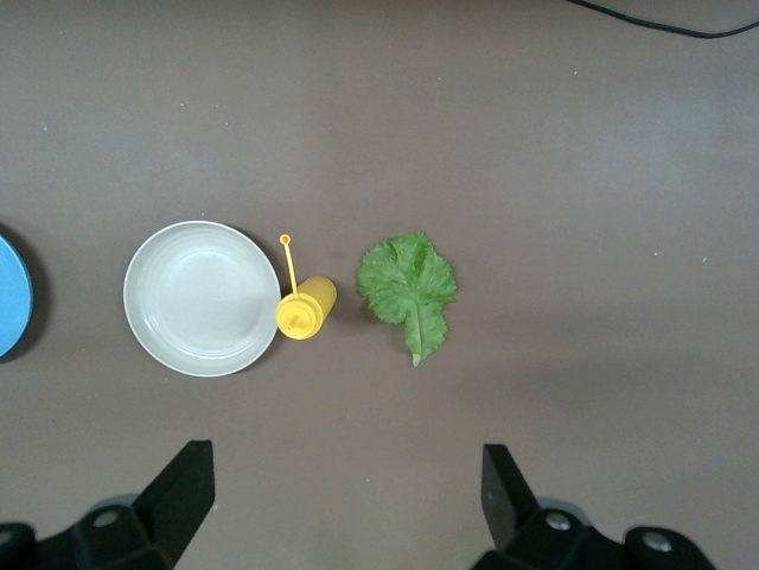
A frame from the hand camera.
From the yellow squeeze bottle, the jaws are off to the right as seen in the photo.
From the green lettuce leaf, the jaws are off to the left as seen in the photo.
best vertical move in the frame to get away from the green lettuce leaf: down
